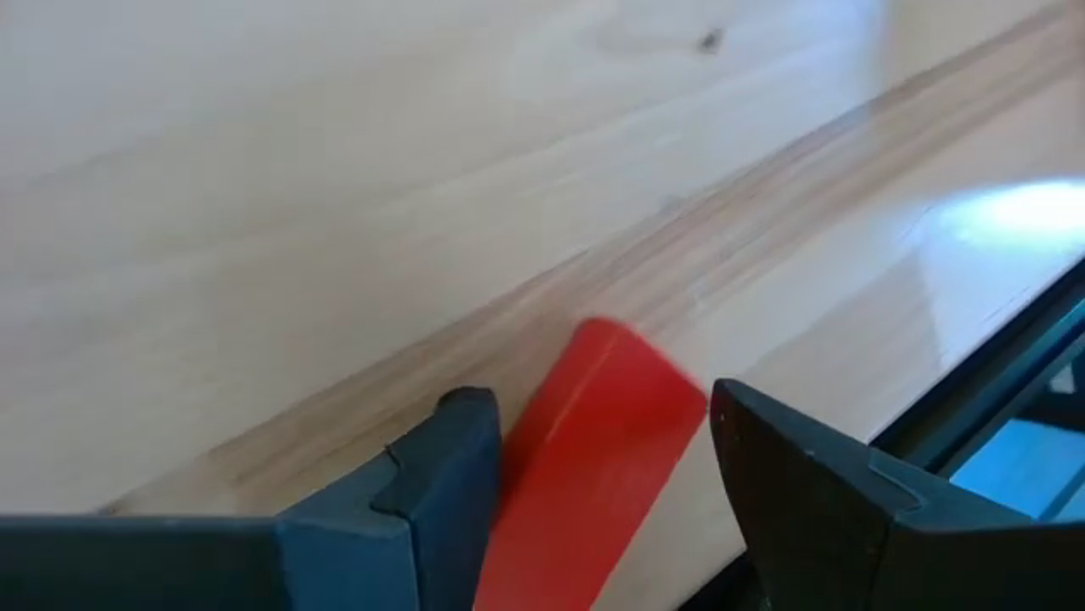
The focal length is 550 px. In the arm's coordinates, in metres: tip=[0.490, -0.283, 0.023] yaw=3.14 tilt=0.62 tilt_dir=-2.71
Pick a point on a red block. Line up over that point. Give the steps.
Red block: pixel (592, 450)
Where the gripper would land: (596, 407)
Offset right in the image ≈ -0.001 m
Offset up in the image ≈ -0.009 m
Image right, in the arm's axes = (cos(yaw), sin(yaw)) = (cos(3.14), sin(3.14)) = (-1.000, 0.002)
Image up, in the arm's axes = (-sin(yaw), cos(yaw)) = (-0.002, -1.000)
Move = offset right × image right + offset up × image up = -0.001 × (-1.000, 0.002) + (-0.009) × (-0.002, -1.000) = (0.001, 0.009) m
Goal = tip + move = (0.490, -0.283) + (0.001, 0.009) = (0.491, -0.274) m
Distance to move = √(0.001² + 0.009²) = 0.009 m
Lined up before moving (within 0.02 m)? 0.009 < 0.02, so yes
